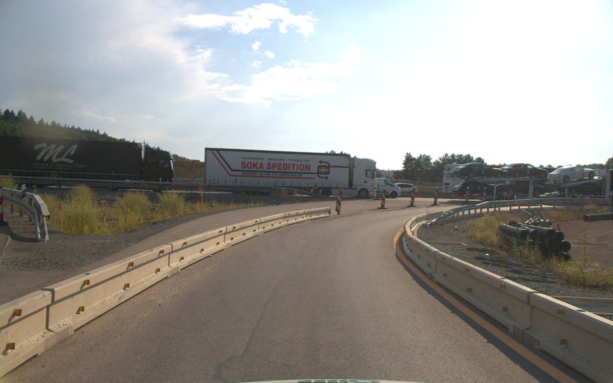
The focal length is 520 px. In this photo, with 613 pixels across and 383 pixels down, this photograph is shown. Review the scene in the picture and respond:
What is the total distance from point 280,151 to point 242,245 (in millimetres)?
34851

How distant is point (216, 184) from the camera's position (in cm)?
4397

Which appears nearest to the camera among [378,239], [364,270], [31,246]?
[364,270]

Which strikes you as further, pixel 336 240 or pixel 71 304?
pixel 336 240

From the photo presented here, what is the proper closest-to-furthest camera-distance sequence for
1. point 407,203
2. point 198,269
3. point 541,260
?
point 198,269 → point 541,260 → point 407,203

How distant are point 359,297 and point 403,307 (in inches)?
27.3

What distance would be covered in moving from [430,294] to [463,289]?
1.74 ft

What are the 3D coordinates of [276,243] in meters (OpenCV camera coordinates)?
(-0.97, 1.48, 14.58)

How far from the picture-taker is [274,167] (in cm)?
4816

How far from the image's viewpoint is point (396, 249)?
1466cm

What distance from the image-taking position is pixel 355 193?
5006 cm

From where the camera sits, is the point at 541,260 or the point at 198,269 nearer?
the point at 198,269

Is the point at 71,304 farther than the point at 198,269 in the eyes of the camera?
No

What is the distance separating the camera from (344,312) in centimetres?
649

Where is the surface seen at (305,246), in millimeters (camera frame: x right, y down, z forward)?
(-157, 1537, 14299)

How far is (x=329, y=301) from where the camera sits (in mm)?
7078

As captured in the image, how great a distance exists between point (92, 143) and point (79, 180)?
413 cm

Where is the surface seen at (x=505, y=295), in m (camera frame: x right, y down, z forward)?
(2.40, 1.26, 6.37)

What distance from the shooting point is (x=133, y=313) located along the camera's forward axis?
619cm

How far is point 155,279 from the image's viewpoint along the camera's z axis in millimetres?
7845

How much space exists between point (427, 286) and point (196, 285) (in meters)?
3.77

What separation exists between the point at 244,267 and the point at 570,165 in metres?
55.5

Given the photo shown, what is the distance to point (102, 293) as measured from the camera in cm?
613
